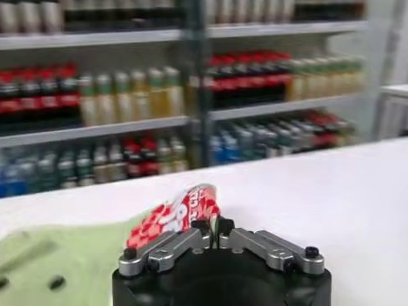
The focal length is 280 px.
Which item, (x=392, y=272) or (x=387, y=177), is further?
(x=387, y=177)

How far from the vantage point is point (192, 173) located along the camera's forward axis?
20.74 inches

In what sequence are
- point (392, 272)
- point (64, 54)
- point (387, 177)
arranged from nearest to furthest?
point (392, 272) < point (387, 177) < point (64, 54)

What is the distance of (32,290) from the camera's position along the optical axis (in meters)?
0.285

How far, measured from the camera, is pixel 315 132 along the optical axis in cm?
144.9

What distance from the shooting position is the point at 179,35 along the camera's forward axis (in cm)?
112.0

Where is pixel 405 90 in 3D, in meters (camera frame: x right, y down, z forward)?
(0.904, -0.282, 1.257)

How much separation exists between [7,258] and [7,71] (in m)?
1.116

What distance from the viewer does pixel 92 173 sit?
120.2cm

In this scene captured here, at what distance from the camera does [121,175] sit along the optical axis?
122.6 cm

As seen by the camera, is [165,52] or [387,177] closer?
[387,177]

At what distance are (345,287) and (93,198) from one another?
375 millimetres

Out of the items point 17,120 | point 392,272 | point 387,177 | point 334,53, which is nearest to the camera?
point 392,272

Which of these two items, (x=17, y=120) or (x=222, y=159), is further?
(x=222, y=159)

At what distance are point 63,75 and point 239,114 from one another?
76.5 cm

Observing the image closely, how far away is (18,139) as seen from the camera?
1.042m

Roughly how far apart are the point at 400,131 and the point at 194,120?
216.1 centimetres

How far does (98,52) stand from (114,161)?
55.5 centimetres

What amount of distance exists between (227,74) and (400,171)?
878 millimetres

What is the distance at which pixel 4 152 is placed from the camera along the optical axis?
4.227 ft

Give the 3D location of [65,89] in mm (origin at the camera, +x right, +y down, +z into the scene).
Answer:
(-551, -252, 1068)

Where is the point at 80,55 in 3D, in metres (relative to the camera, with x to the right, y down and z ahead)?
(-0.597, -0.465, 1.300)

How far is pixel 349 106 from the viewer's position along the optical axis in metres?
1.620
